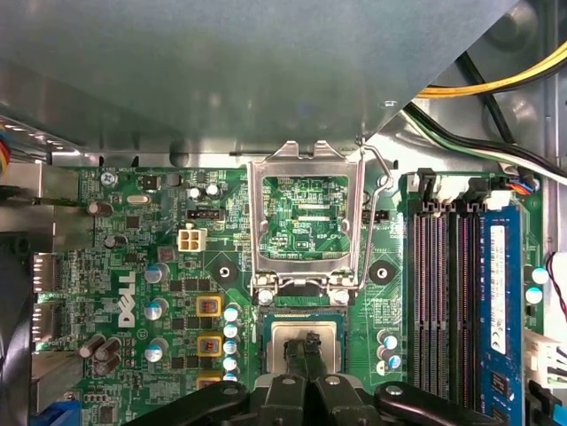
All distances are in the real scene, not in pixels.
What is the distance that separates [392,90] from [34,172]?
138 mm

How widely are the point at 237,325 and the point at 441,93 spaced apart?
5.31 inches

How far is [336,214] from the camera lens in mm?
170

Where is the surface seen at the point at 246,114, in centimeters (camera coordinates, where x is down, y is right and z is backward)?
(-3.4, -1.2, -11.4)

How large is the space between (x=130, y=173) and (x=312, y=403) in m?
0.129

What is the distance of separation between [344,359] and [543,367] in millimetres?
84

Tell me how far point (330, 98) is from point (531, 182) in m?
0.121

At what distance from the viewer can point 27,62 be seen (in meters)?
0.079

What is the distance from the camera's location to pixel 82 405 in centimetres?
16.4

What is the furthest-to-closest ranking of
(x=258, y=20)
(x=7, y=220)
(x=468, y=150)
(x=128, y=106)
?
(x=468, y=150), (x=7, y=220), (x=128, y=106), (x=258, y=20)

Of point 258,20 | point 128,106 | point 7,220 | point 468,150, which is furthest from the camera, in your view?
point 468,150

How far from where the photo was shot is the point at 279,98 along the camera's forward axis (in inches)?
3.93

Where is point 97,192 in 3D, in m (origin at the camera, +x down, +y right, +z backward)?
(-0.012, -0.090, -0.167)

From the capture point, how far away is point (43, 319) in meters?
0.160

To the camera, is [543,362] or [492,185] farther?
[492,185]

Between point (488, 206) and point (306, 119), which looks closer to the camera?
point (306, 119)

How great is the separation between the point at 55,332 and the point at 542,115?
26.6 cm

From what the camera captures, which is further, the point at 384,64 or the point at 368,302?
the point at 368,302

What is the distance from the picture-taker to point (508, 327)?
14.3cm

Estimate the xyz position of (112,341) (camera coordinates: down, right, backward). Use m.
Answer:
(0.058, -0.080, -0.162)

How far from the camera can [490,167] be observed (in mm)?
177

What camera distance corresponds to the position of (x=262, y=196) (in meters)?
0.154

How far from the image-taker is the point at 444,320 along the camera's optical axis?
164mm
